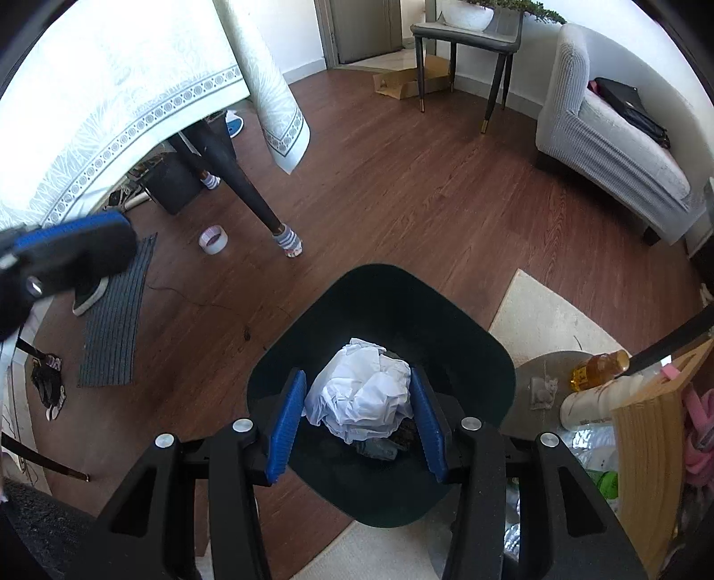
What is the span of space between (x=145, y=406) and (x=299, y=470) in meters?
0.61

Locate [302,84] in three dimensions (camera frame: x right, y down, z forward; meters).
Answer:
(-0.354, -1.421, 1.354)

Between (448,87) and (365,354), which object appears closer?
(365,354)

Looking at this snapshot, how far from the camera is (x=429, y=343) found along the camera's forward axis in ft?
1.21

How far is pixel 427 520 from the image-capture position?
288mm

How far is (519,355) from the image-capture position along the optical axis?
1.640ft

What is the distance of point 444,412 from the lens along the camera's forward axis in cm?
8.5

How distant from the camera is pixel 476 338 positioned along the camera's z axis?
0.877ft

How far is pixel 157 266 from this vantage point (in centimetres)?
73.3

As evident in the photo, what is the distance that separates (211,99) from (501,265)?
668 millimetres

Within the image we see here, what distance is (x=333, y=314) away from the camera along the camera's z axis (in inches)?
12.51

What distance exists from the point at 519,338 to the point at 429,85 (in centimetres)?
129.6

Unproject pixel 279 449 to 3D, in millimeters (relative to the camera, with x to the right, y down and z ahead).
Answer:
(-24, 46, 74)

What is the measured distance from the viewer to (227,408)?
0.52 metres

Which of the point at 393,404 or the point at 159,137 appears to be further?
the point at 159,137

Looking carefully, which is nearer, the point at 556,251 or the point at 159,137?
the point at 159,137

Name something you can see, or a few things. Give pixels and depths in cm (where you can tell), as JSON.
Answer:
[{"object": "brown wood floor", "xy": [401, 200], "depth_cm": 72.8}, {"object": "round grey side table", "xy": [545, 370], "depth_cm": 35.9}, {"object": "amber bottle", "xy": [598, 368]}, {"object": "tape roll", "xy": [213, 239], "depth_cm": 70.5}]

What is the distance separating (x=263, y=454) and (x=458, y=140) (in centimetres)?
110.9
